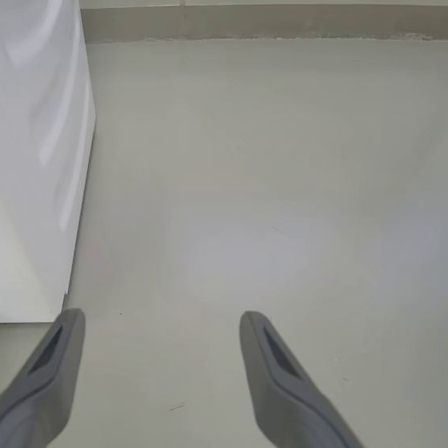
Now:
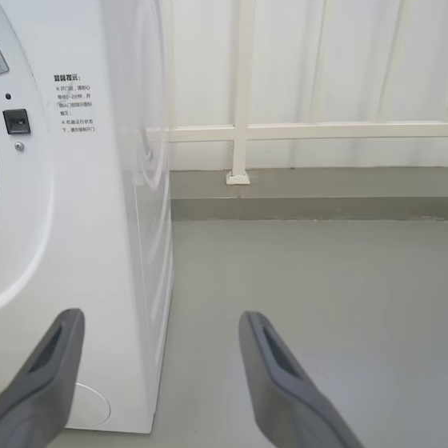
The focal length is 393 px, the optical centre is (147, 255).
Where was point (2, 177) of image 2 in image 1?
out of view
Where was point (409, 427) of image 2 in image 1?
[382, 287]
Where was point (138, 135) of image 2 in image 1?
out of view
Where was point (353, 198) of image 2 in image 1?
[327, 6]
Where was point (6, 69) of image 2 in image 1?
out of view
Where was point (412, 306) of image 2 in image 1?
[390, 142]
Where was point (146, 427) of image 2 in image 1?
[52, 312]
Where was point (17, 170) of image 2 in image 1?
out of view
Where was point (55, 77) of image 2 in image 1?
out of view
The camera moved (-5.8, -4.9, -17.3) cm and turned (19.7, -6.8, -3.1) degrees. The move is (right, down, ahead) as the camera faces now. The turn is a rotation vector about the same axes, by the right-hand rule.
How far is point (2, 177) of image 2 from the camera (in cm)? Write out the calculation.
In image 1: out of view, so can't triangulate
Depth: about 38.9 cm
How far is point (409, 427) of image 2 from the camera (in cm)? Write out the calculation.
In image 1: (382, 287)
Lens distortion: too large to triangulate
Depth: about 55.2 cm
